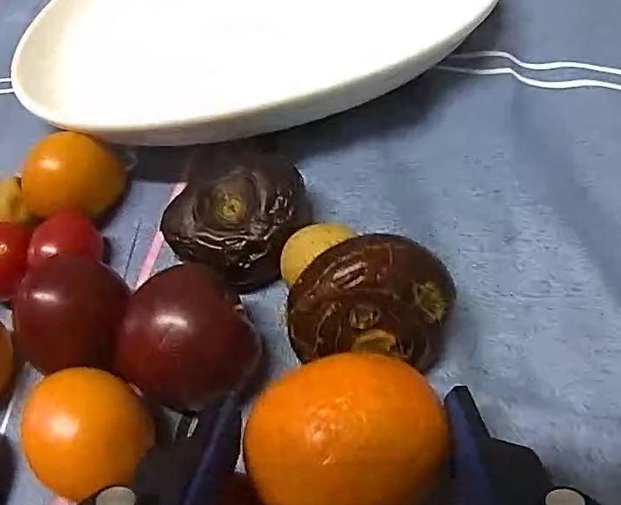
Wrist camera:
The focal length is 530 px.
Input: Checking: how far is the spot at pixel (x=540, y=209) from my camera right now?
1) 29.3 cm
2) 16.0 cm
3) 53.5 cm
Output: 2
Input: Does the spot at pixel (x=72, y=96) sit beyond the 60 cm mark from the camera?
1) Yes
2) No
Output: 2
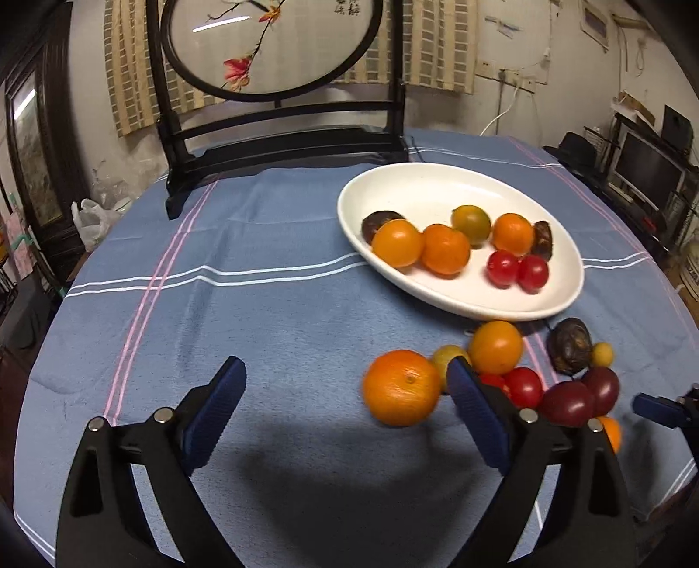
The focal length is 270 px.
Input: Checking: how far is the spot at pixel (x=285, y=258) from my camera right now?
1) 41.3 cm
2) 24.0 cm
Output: 2
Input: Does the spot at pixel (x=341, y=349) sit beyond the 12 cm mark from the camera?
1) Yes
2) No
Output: 1
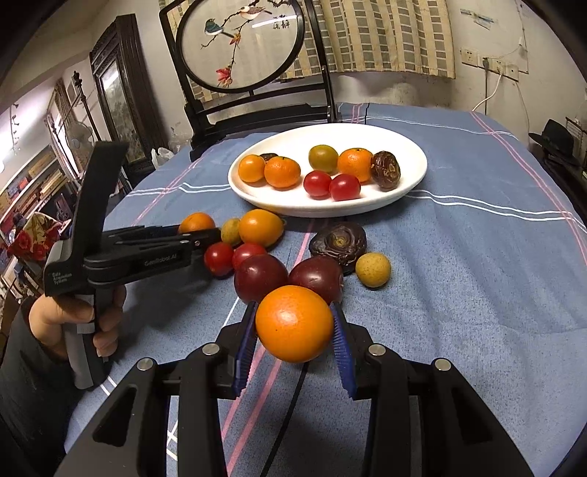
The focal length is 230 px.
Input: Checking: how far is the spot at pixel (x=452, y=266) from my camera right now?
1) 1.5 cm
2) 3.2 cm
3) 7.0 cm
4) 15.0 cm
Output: 4
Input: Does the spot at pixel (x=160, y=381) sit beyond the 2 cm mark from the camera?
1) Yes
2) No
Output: 1
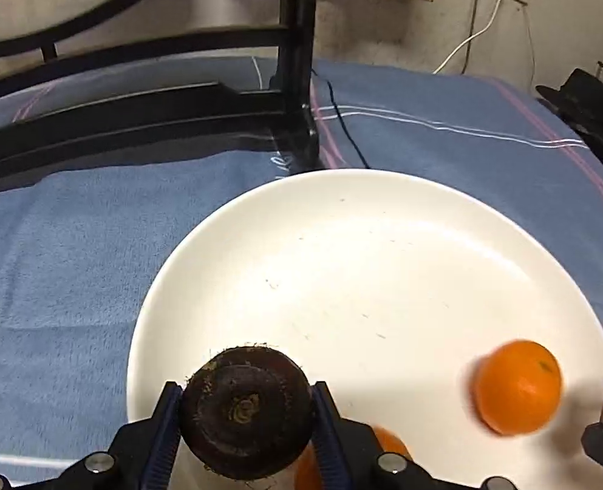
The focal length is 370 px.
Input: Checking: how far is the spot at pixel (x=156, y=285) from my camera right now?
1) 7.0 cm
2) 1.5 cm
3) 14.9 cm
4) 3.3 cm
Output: 3
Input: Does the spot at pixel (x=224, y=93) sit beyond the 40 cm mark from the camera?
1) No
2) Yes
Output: 1
